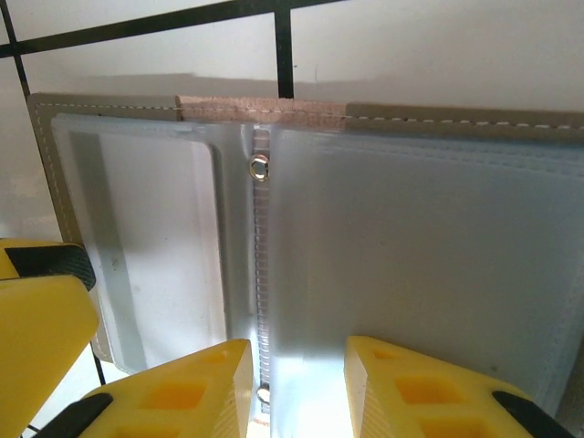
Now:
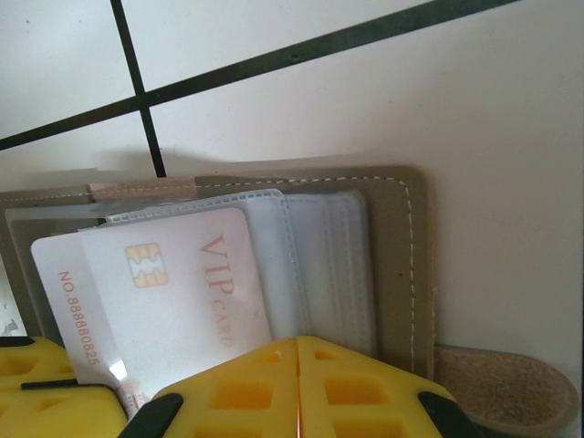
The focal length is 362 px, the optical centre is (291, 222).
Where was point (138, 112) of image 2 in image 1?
[271, 15]
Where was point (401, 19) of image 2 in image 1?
out of view
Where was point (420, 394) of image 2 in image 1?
on the gripper
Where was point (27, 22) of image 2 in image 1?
out of view
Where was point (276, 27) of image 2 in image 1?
out of view
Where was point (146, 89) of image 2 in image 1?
out of view
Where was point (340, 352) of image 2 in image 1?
on the gripper
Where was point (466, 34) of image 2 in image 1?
out of view
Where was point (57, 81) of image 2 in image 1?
out of view
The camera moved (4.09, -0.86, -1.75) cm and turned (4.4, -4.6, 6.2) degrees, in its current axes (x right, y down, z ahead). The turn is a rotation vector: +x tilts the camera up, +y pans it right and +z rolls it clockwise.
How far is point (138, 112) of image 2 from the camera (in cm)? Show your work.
In image 1: (271, 15)
Lens distortion: small
With the camera's turn undone = (271, 15) rotated by (-4.4, 4.6, -6.2) degrees = (280, 53)
Shift in x = 280 - 138 = 142 px
Pixels from centre = 280 - 291 = -11 px
Depth = (focal length × move right - pixels from centre × move ahead) / shift = (362 × 4.09 - (-11) × (-1.75)) / 142 = (1480.58 - 19.25) / 142 = 1461.33 / 142 = 10.3 cm
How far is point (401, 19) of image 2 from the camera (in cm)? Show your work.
In image 1: out of view, so can't triangulate
Depth by eye ≈ 6.5 cm
